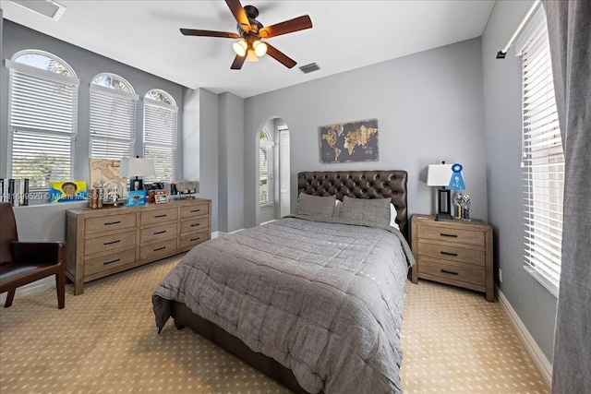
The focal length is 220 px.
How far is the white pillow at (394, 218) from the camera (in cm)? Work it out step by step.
Opposite edges: (391, 203), (395, 228)
Actual span ≈ 33.0 cm
Span in pixels = √((395 - 391)² + (228 - 203)²) = 25 px
Depth = focal length · actual span / span in pixels = 220 · 33.0 / 25 = 290.4 cm
